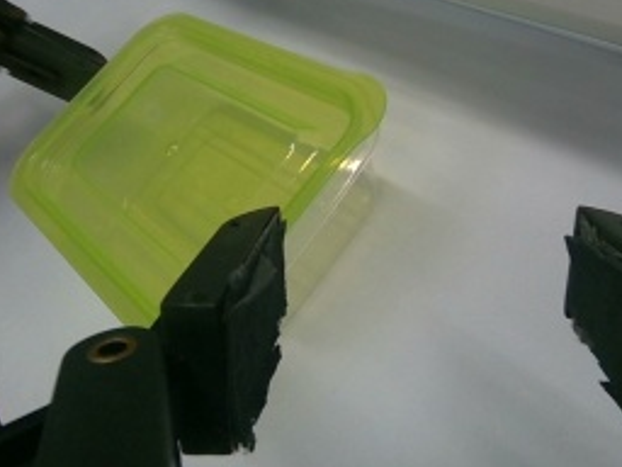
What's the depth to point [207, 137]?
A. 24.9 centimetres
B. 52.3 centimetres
A. 24.9 centimetres
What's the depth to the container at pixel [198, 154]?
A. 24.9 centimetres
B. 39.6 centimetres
A. 24.9 centimetres
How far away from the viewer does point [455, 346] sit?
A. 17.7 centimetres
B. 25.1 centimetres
A. 17.7 centimetres
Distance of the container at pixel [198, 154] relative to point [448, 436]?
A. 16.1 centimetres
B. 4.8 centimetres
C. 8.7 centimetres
A. 16.1 centimetres
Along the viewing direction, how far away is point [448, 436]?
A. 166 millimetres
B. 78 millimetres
A. 166 millimetres
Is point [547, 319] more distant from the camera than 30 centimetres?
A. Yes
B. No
B. No
